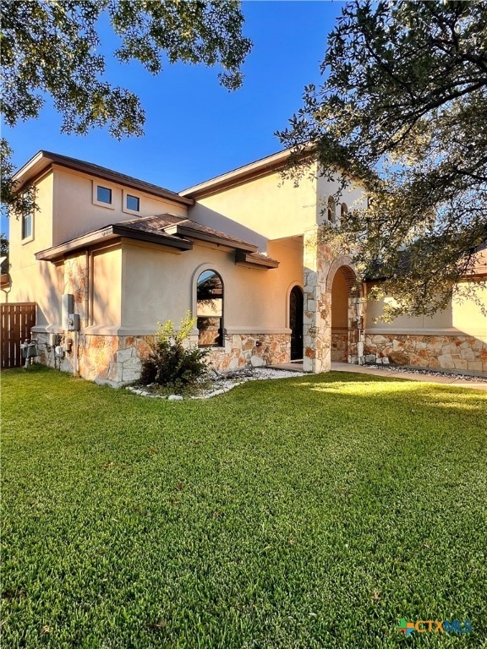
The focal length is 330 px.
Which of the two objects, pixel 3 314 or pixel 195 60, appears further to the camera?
pixel 3 314

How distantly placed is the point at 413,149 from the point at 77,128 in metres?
6.53

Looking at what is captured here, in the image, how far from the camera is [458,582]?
7.61 ft

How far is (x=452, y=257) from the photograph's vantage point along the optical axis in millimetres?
6121

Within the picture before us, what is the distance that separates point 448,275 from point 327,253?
601 centimetres

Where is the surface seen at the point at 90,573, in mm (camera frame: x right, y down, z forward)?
(-1090, 1779, 2393)

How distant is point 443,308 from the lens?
23.2 ft

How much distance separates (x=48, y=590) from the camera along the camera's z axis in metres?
2.25

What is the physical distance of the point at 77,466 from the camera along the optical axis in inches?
164

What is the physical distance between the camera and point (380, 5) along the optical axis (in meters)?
3.56

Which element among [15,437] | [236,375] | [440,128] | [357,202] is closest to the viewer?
[15,437]

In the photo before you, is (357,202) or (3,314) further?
(3,314)

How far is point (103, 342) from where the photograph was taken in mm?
9250

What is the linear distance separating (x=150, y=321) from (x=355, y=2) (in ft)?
25.6

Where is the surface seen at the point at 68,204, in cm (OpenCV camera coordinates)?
(-621, -426, 1192)

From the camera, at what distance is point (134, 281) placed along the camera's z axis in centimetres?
913

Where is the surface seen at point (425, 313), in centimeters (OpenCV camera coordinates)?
(375, -22, 689)

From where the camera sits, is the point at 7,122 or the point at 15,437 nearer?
the point at 15,437

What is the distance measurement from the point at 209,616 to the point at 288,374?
32.0ft

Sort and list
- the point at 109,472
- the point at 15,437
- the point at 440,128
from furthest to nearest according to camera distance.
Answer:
the point at 440,128
the point at 15,437
the point at 109,472

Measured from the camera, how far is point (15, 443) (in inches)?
192

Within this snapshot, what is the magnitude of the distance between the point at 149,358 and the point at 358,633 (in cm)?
783

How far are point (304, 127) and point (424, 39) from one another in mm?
1913
